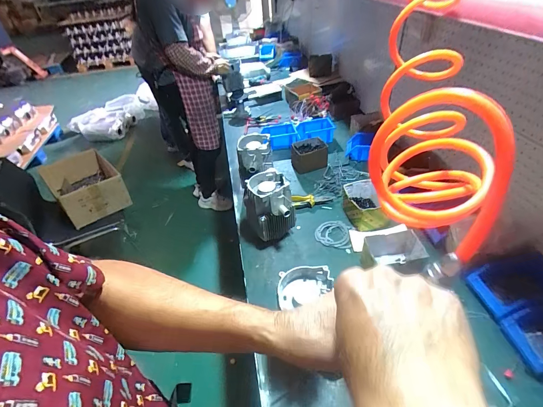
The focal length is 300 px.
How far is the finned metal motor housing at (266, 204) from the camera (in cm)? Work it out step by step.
Endpoints: (262, 171), (276, 241)
Actual size ≈ 22.8 cm
Apparent size = √((276 − 262)² + (241 − 171)²) = 71 px
Distance from the camera = focal length × actual size / apparent size = 300 × 22.8 / 71 = 96.3 cm
